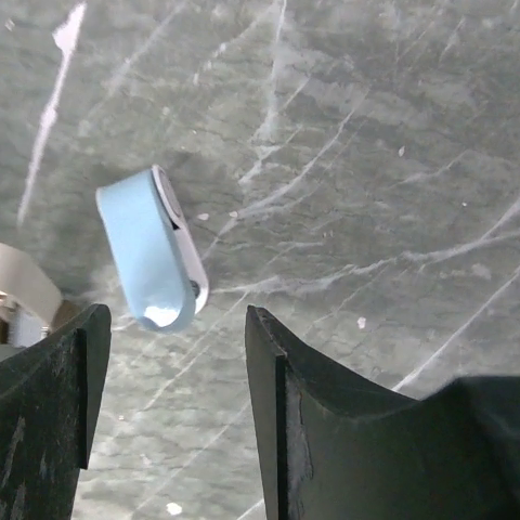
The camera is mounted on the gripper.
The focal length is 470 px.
The length of the blue stapler @ (x=156, y=255) is about 2.4 inches.
In camera coordinates, the blue stapler @ (x=156, y=255) has a depth of 6.7 inches.
